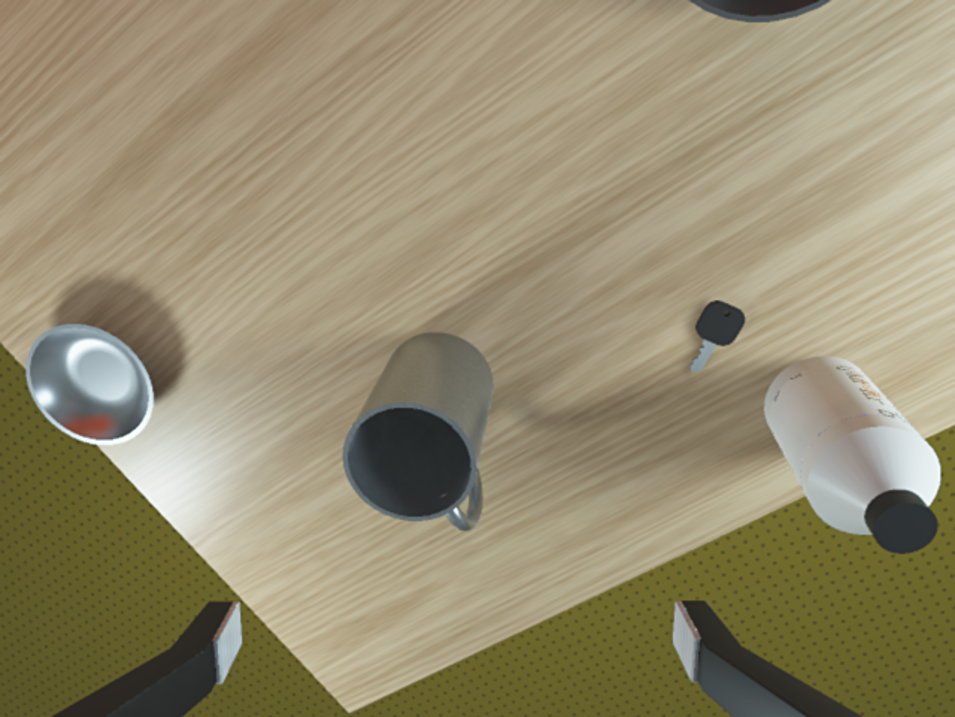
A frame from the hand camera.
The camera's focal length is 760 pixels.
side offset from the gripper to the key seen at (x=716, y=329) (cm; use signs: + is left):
-16.7
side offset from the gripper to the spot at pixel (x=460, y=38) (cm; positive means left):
-0.1
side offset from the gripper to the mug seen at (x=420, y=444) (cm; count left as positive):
+2.8
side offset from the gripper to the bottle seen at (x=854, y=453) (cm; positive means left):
-20.9
